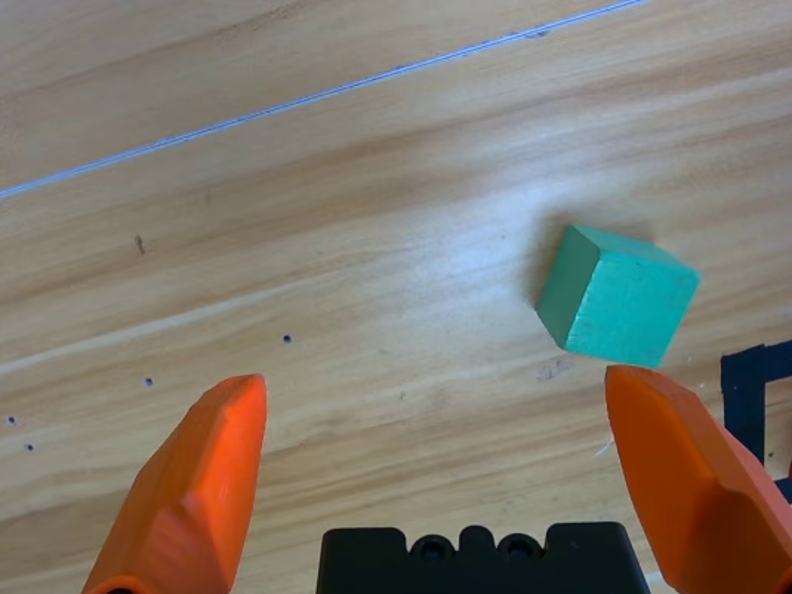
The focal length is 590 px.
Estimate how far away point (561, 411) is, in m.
0.278
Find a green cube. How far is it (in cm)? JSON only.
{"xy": [618, 295], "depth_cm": 21.0}
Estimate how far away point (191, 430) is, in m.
0.110
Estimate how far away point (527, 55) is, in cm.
21.1
